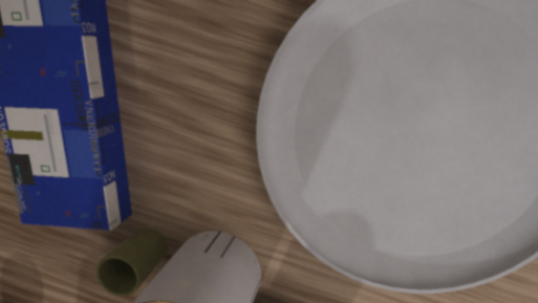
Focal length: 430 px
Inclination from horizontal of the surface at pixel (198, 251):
90°
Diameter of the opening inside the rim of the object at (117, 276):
3.0cm
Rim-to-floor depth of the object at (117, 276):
4.5cm
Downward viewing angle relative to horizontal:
72°
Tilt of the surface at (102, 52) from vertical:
0°
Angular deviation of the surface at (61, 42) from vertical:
90°
